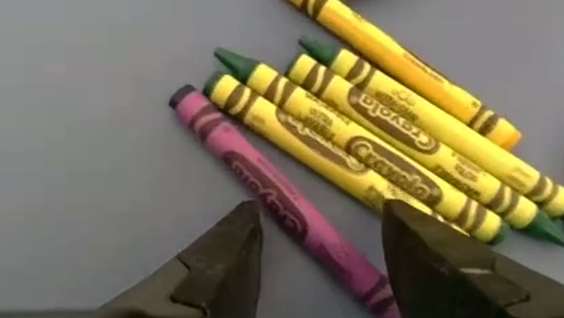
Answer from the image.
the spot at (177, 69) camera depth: 11.9 cm
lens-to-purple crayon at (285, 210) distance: 10.8 cm
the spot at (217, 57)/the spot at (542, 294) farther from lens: the spot at (217, 57)
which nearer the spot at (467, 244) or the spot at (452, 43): the spot at (467, 244)
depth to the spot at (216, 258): 7.4 cm
